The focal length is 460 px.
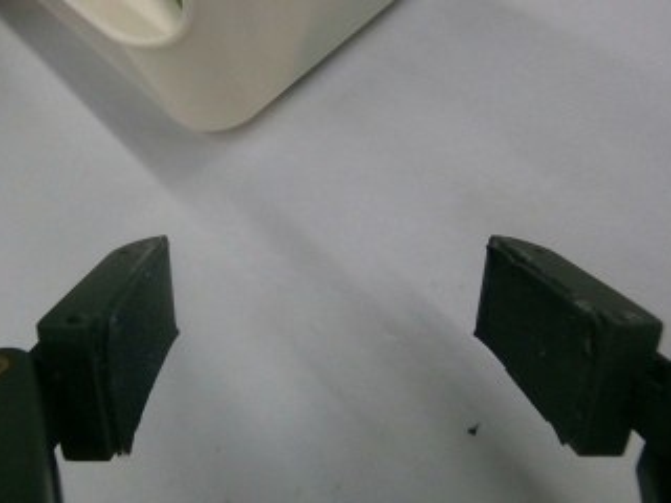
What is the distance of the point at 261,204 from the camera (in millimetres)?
156

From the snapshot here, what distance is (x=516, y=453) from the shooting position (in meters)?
0.114

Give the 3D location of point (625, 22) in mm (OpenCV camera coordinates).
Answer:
(104, -83, 171)

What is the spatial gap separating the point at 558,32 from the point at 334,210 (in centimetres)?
10.9

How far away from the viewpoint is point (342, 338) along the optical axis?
5.17 inches

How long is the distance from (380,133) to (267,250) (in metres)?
0.058

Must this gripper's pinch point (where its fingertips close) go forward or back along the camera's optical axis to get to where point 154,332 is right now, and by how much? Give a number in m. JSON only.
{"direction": "back", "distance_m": 0.028}

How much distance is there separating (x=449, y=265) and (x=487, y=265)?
41 mm

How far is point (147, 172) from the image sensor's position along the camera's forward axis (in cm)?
16.9

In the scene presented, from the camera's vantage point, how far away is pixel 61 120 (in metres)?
0.190

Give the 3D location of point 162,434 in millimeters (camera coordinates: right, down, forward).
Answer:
(-49, 52, 124)

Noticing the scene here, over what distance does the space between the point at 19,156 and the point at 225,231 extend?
0.107m

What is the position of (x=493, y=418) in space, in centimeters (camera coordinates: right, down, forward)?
(4.0, 4.2, 11.8)

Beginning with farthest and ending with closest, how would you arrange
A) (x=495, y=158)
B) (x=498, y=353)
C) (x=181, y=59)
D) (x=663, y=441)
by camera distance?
(x=495, y=158)
(x=181, y=59)
(x=498, y=353)
(x=663, y=441)

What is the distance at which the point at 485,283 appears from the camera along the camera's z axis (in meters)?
0.097

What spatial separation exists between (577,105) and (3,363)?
173 mm

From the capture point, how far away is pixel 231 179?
0.162 meters

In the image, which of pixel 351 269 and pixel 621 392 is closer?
pixel 621 392

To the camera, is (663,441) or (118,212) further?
(118,212)

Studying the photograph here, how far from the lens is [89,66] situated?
0.203 m

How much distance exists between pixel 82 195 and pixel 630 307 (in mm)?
174

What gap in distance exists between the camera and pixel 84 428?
6.5 centimetres

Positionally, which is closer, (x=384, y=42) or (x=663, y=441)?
(x=663, y=441)

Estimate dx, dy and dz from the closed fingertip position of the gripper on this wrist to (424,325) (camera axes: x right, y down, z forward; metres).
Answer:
(0.025, 0.014, 0.018)

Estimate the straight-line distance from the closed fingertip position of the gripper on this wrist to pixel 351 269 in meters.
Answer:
0.028

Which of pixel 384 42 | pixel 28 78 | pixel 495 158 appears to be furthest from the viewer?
pixel 28 78

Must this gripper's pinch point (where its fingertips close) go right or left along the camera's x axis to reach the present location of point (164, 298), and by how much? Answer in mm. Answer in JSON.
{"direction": "left", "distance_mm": 36}
